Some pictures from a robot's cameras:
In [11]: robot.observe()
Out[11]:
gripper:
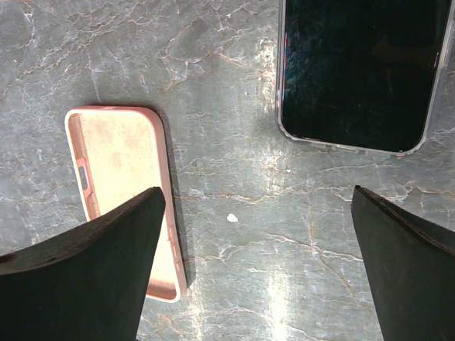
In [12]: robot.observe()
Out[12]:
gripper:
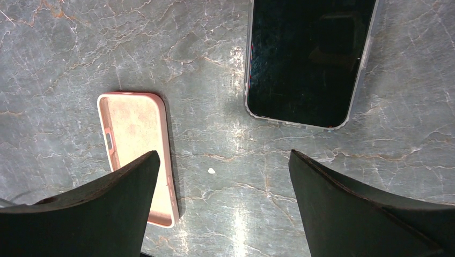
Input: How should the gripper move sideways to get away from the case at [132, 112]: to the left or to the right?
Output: Right.
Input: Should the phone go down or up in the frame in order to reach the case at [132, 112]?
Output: Down.
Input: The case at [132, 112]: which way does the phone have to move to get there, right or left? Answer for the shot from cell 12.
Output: Left.
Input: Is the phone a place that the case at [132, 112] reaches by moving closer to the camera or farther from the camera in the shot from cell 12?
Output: Closer.
